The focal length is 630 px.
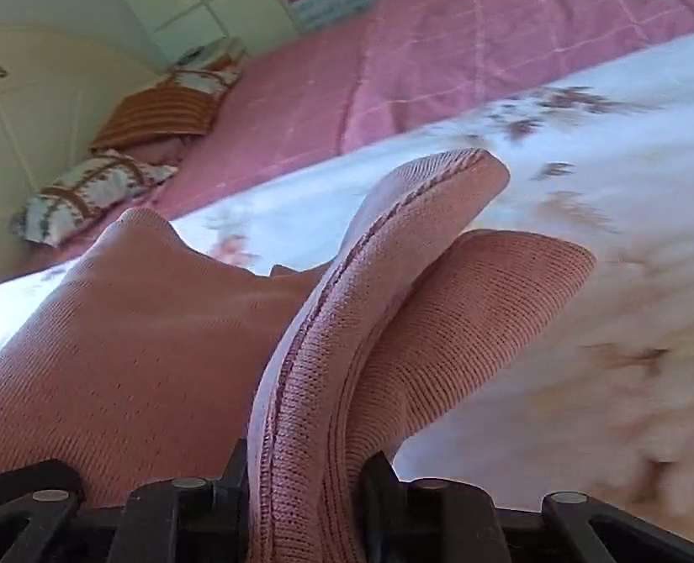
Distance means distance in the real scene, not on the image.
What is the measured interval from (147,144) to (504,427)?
1.67 m

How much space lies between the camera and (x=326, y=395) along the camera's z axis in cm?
10.8

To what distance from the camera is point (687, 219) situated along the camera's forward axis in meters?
0.28

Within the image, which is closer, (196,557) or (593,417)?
(196,557)

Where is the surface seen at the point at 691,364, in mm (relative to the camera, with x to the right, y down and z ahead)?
(137, 32, 222)

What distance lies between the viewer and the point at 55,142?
5.688ft

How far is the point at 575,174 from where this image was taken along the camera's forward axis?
0.34 m

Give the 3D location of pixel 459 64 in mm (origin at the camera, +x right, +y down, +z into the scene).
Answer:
(211, -401, 1103)

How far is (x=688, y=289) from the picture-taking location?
246mm

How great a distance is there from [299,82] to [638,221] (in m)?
1.45

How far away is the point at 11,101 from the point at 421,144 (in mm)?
1611

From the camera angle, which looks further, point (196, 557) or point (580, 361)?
point (580, 361)

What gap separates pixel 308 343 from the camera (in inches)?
4.45

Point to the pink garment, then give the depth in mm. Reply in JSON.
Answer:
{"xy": [325, 363], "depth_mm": 111}

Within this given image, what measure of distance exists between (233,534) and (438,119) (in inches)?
37.55

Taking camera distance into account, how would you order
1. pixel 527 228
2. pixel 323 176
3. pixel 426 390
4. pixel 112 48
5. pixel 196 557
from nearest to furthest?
pixel 196 557, pixel 426 390, pixel 527 228, pixel 323 176, pixel 112 48

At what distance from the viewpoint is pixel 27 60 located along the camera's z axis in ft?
5.55

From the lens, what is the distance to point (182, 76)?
72.82 inches
